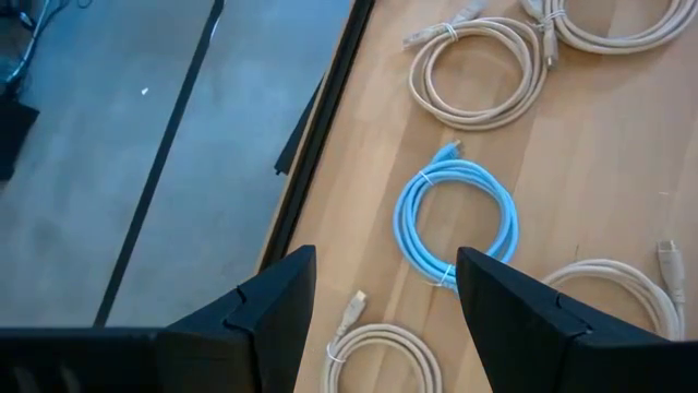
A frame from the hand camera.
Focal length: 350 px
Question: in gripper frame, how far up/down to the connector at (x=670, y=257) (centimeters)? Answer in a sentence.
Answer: Move the gripper 10.9 cm down.

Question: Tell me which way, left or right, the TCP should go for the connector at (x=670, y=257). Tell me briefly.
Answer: Right, as far as I can tell.

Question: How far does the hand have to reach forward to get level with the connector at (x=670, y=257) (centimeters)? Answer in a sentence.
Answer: It's 19.8 cm.

